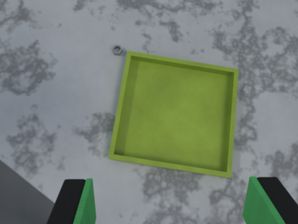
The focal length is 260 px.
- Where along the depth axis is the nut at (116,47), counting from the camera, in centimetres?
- Somewhere near 36.4 cm.
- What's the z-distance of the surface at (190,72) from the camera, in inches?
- The depth is 14.3 in.
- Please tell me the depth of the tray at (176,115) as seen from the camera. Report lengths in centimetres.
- Approximately 34.9 cm.
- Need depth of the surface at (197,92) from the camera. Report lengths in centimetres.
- 35.9 cm from the camera.
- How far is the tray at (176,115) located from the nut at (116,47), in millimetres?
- It comes to 125 mm.
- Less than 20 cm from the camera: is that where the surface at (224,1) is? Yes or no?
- No.
